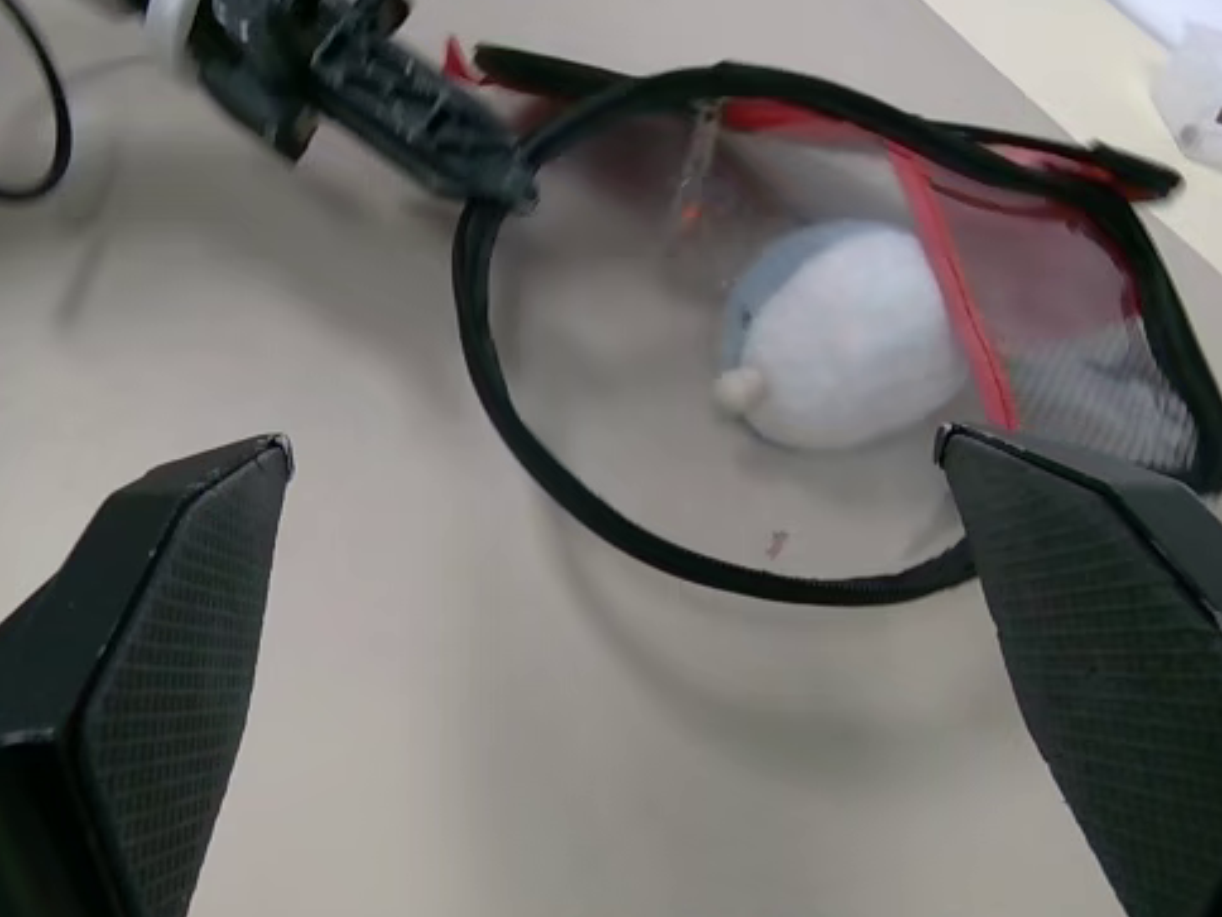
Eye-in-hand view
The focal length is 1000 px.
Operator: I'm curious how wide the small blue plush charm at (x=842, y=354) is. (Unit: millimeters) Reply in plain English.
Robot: The estimated width of the small blue plush charm at (x=842, y=354) is 75 mm.
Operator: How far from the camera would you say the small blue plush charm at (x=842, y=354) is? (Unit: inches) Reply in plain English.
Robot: Looking through the camera, the small blue plush charm at (x=842, y=354) is about 12.2 in away.
